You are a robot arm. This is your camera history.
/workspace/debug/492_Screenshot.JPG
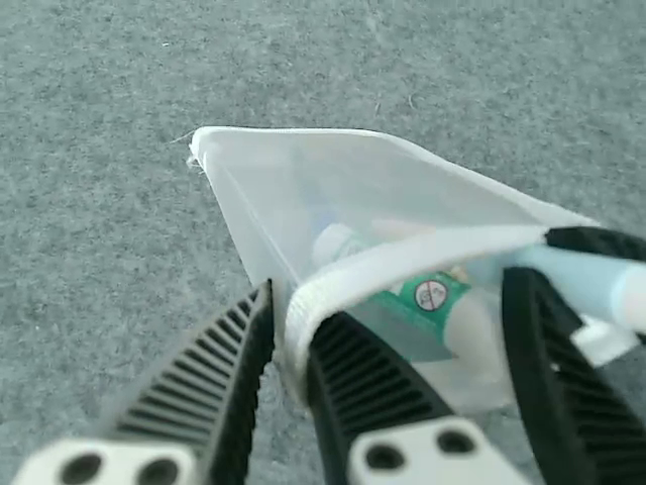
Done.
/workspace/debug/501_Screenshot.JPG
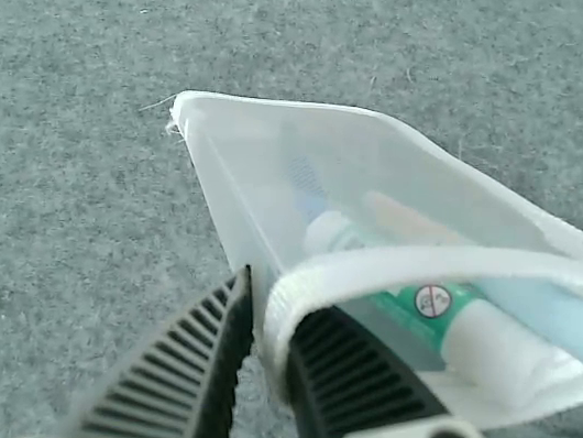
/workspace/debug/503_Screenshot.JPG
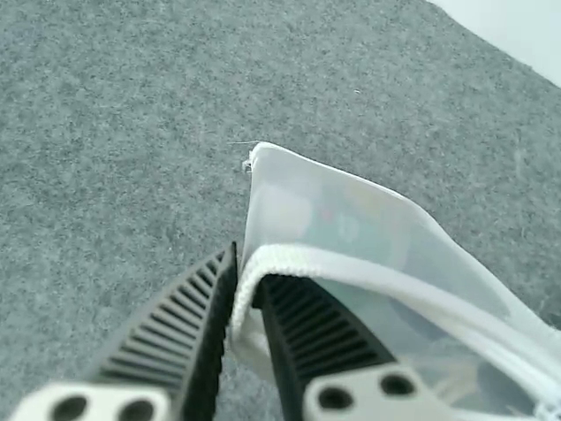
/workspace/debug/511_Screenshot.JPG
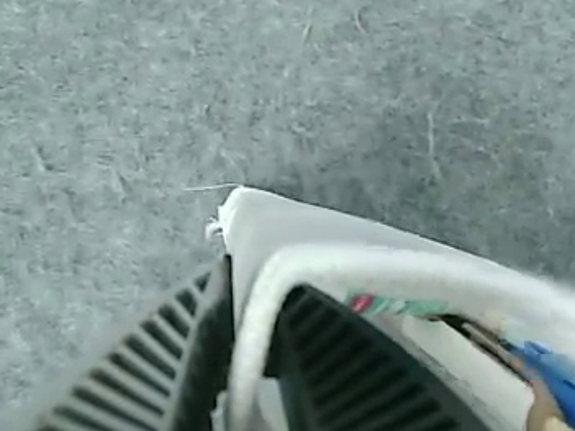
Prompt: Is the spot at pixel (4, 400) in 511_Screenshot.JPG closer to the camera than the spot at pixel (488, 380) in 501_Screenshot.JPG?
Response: no

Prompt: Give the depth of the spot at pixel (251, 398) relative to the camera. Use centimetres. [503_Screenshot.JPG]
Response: 26.3 centimetres

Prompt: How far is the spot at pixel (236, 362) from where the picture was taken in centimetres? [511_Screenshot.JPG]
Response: 11.9 centimetres

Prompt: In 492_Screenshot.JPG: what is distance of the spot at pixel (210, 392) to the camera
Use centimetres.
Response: 9.0 centimetres

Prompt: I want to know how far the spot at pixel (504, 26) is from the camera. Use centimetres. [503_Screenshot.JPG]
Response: 44.1 centimetres

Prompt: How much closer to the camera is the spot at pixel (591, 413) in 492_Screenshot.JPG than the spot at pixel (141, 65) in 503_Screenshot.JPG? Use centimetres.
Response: 26.6 centimetres

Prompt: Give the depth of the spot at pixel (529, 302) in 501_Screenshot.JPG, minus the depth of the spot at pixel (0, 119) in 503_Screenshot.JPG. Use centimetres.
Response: -17.6 centimetres

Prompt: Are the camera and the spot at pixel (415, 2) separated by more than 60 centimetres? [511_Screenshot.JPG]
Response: no

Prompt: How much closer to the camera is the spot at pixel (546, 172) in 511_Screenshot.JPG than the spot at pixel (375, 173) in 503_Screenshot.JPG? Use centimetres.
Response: 6.7 centimetres

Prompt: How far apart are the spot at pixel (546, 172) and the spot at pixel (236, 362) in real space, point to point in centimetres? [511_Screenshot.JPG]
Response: 21.5 centimetres

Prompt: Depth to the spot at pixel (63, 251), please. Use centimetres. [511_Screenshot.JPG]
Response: 28.5 centimetres

